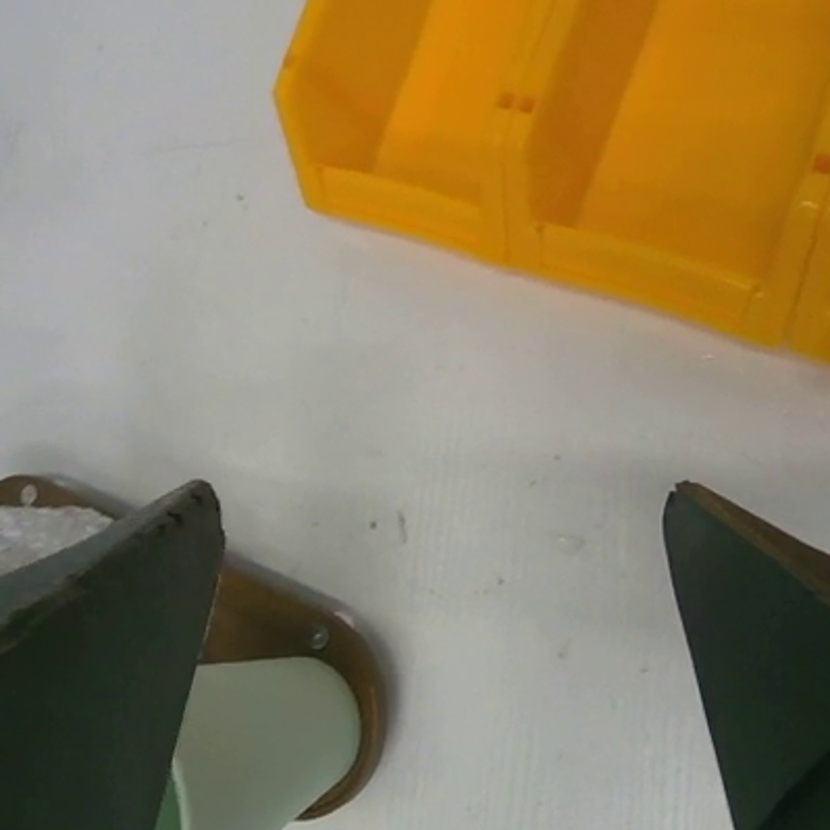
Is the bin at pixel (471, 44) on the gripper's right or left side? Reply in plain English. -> Relative to my fingers, the bin at pixel (471, 44) is on my right.
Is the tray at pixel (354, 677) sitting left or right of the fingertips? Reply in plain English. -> Measured against the claw, the tray at pixel (354, 677) lies left.
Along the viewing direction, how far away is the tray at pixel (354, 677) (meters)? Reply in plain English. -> The range from the camera to the tray at pixel (354, 677) is 0.375 m.
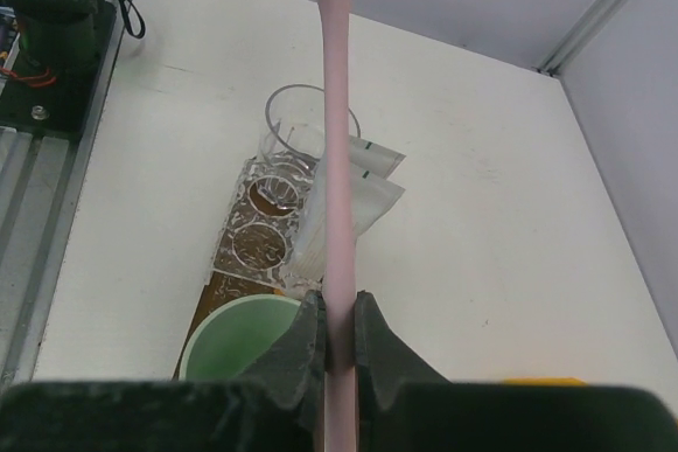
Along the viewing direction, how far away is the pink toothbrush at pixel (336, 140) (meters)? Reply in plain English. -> The range from the camera to the pink toothbrush at pixel (336, 140) is 0.129 m.
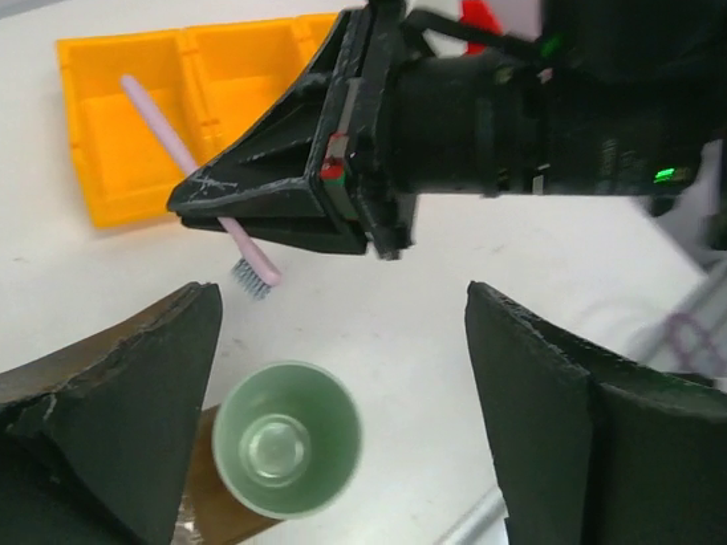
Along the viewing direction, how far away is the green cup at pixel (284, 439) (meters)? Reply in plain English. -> The range from the camera to the green cup at pixel (284, 439) is 0.419 m.
